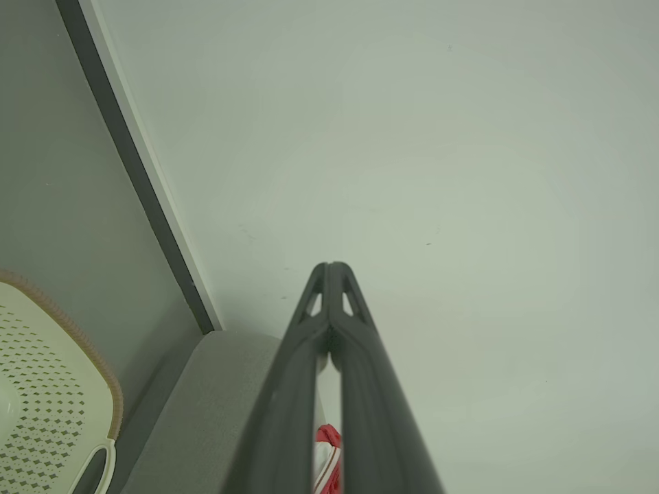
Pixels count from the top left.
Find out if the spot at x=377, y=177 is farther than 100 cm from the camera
No

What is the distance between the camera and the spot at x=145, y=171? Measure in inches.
Around 24.1 in

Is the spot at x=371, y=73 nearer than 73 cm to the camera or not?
Yes

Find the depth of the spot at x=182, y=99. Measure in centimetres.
Around 55.8 cm

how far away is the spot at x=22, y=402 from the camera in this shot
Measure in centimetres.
Around 39.3 cm

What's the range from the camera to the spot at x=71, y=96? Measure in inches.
Around 19.0 in

